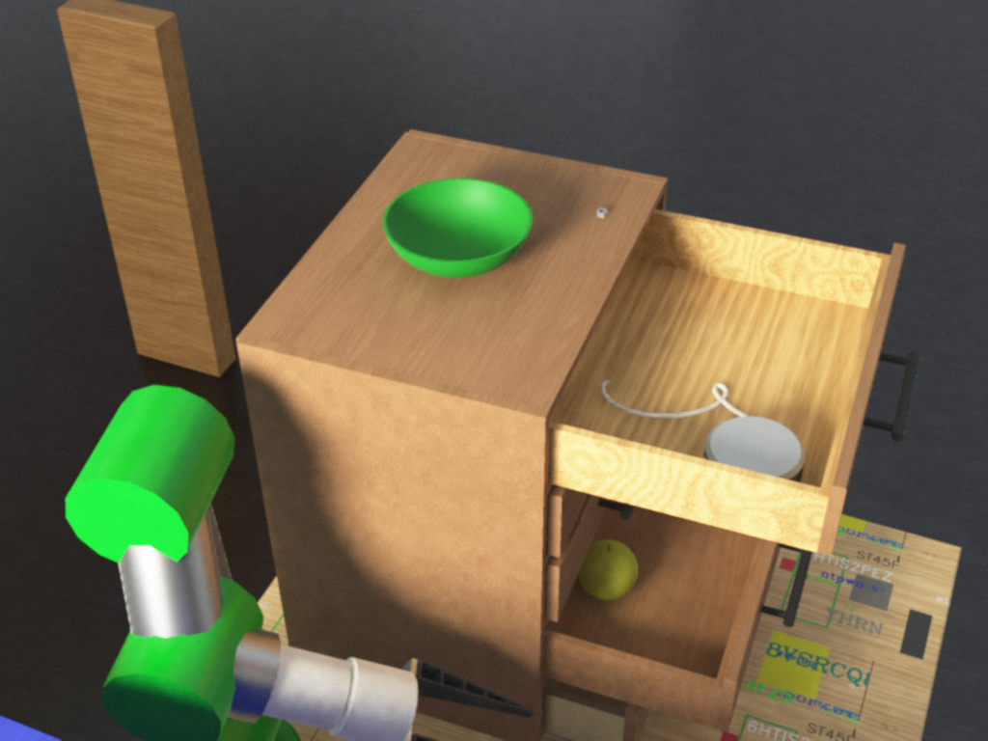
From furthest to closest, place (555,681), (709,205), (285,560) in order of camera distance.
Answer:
(709,205), (555,681), (285,560)

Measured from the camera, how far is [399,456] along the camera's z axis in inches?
47.06

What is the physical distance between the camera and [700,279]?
54.84 inches

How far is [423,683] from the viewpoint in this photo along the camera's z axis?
3.978 feet

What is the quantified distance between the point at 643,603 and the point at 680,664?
0.279ft

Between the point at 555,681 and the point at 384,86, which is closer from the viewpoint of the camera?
the point at 555,681

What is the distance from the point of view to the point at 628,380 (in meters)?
1.272

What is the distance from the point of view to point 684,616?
140.8 centimetres

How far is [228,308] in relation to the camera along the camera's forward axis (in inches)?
123.25

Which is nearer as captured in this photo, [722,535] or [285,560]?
[285,560]

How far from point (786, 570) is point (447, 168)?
630 mm

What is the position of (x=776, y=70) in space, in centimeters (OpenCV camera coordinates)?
(83.6, -88.8, 398.0)

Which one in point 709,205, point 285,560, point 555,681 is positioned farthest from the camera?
point 709,205

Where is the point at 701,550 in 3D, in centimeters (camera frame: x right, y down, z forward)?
(22.9, 19.8, 147.8)

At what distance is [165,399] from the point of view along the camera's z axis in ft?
3.598

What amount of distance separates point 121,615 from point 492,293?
4.859ft

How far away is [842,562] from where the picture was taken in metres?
1.602

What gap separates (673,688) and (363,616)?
321 mm

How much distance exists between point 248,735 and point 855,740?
632 mm

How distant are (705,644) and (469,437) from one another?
402mm

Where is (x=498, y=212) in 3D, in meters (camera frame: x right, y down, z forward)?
(0.004, -0.152, 1.293)

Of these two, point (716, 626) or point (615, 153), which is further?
point (615, 153)

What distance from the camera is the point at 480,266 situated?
1.205m
